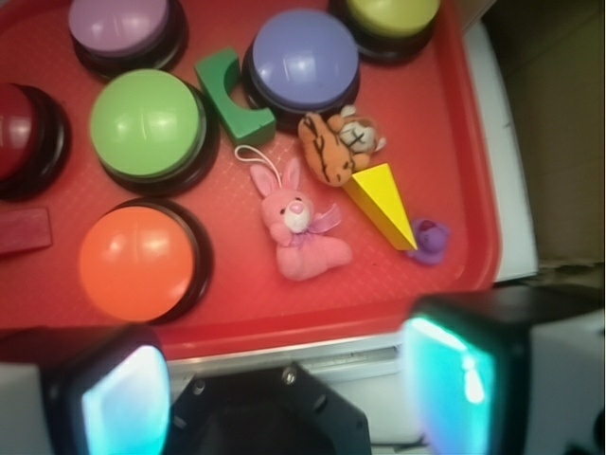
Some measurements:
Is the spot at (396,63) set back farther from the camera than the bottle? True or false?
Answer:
No bottle in view
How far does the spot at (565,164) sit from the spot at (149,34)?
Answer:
31.4 centimeters
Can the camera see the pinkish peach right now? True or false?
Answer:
False
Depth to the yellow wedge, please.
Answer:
20.2 centimeters
